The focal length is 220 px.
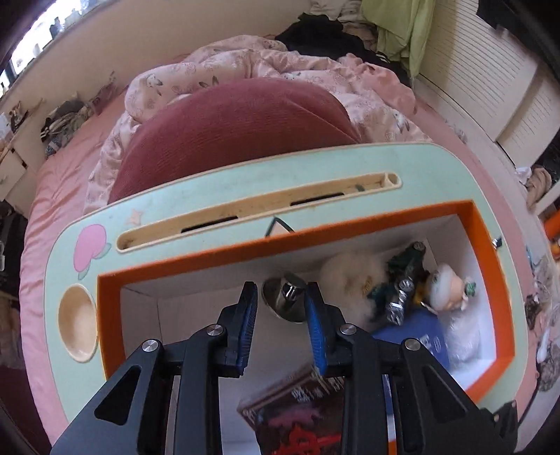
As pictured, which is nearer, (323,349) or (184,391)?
(184,391)

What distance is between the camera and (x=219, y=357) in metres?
0.066

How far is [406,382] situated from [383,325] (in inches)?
3.25

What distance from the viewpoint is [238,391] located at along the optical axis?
0.124m

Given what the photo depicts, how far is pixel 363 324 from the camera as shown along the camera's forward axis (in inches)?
4.92

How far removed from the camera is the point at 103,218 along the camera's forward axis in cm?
18.3

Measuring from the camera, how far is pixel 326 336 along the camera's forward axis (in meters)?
0.073

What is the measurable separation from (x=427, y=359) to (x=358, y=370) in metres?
0.027

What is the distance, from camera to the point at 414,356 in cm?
5.5

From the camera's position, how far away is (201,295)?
152 millimetres

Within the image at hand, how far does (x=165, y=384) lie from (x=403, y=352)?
0.278 feet

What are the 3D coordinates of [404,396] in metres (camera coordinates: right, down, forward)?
(0.041, 0.053, 0.046)

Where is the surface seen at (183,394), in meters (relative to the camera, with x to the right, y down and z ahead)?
(-0.027, 0.046, 0.044)

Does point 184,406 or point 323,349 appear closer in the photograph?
point 184,406

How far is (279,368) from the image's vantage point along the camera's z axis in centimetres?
13.2

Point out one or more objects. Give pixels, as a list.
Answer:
- orange cardboard box (480,245)

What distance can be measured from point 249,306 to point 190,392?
0.052 m
